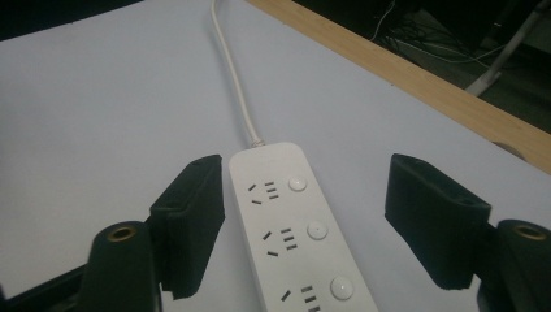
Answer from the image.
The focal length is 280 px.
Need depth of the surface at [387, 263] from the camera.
22.7 cm
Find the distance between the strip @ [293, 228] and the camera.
20.8 cm
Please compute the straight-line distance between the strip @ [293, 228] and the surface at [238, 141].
12.4 cm
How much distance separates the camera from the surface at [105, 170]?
26.5 cm
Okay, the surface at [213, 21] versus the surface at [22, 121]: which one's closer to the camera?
The surface at [22, 121]
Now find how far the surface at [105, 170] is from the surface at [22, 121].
12.0 cm
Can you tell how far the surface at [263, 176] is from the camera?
23.4 cm
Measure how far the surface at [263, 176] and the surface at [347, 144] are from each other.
11.4 cm
